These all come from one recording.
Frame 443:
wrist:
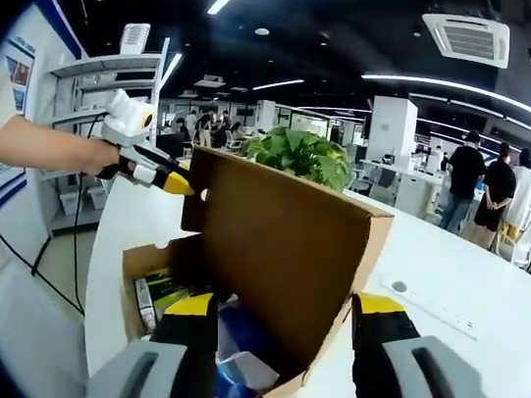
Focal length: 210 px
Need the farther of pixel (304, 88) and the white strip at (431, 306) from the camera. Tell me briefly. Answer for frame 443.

Pixel (304, 88) is more distant.

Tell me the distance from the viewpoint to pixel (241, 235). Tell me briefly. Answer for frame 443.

Roughly 24.6 cm.

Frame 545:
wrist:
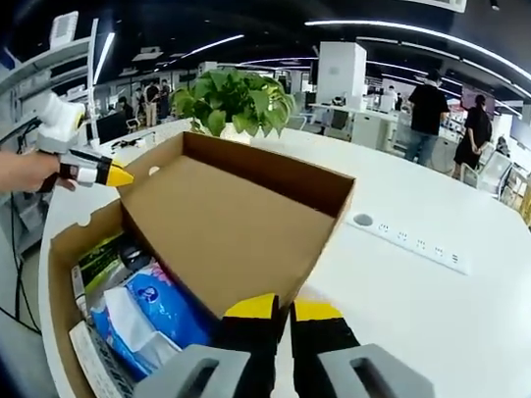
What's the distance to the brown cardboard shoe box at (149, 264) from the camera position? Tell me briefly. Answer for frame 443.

It's 31.7 cm away.

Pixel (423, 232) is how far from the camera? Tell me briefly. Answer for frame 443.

Depth: 63.9 cm.

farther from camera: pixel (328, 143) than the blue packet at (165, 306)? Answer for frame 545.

Yes.

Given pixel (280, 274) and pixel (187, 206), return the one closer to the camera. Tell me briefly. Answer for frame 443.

That would be pixel (280, 274).

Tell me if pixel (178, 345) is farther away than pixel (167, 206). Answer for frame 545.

No.

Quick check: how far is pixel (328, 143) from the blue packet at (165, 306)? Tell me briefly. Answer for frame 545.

Estimated: 88.6 cm.

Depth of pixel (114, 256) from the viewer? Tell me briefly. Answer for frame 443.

Looks like 38.7 cm.

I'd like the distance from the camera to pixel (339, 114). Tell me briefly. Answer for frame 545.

Roughly 407.3 cm from the viewpoint.

